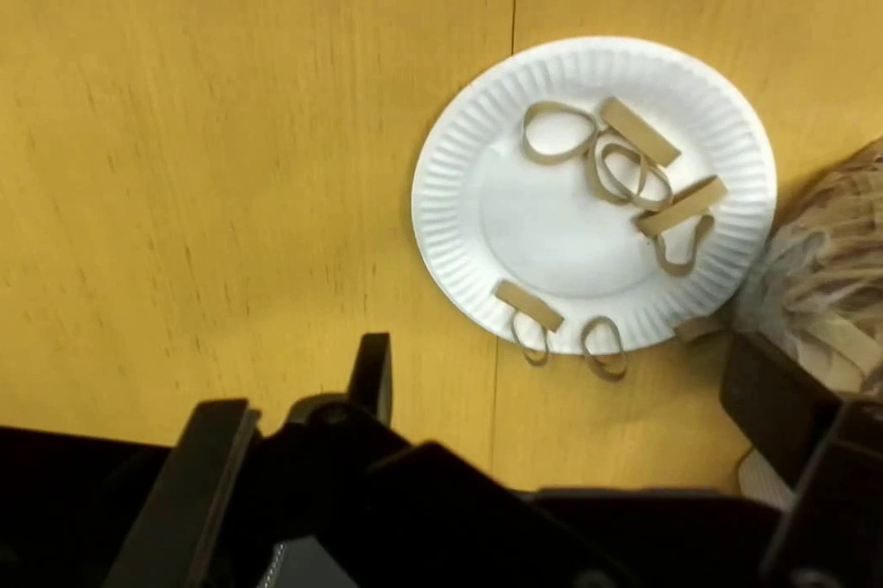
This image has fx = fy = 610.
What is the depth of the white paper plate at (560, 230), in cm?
38.2
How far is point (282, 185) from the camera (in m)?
0.441
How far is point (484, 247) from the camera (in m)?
0.438
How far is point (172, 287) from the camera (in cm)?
51.3
